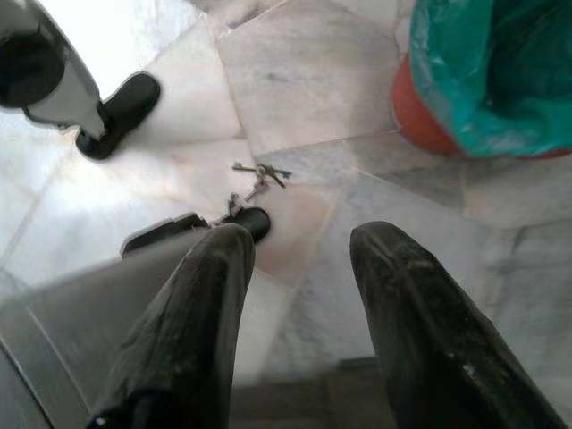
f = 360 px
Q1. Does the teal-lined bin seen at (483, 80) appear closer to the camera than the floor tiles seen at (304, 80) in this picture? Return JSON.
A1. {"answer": true}

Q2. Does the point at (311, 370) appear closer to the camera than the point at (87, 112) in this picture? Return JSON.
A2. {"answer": false}

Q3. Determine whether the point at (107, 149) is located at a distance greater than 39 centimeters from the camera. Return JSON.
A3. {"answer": true}

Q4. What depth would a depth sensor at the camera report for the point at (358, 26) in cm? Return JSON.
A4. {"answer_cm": 63.8}

